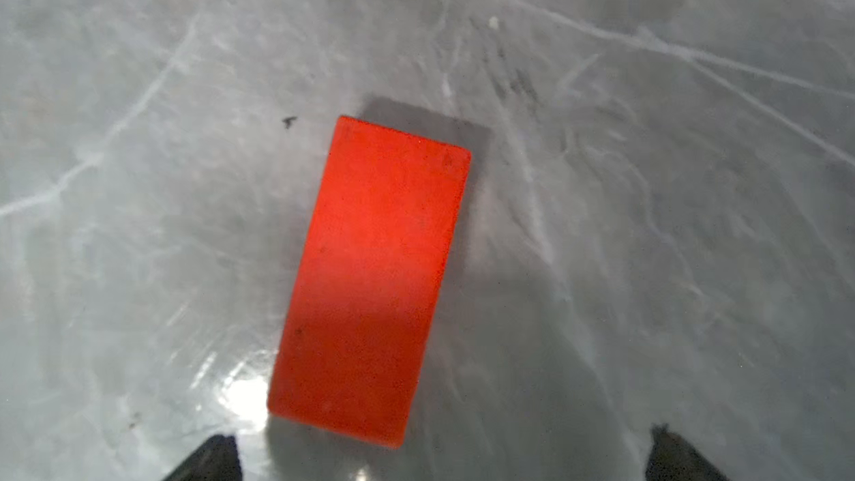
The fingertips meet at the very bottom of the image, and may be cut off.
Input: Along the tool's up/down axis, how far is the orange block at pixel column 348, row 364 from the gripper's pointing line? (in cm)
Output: up: 1.9 centimetres
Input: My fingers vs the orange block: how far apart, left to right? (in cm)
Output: left: 1.6 centimetres
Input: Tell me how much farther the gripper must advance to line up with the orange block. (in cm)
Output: 0.7 centimetres
